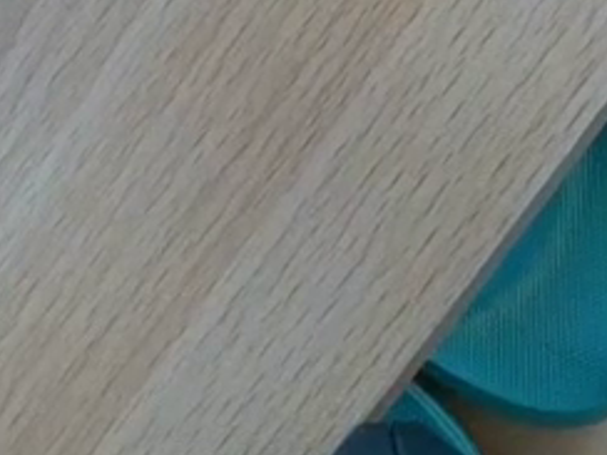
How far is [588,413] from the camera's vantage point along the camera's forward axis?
211 mm

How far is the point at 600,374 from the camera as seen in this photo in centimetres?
21.3

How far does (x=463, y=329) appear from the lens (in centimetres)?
22.9

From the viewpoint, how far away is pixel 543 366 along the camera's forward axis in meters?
0.22

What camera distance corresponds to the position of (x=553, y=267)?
0.745 ft

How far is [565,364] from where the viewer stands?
0.22m
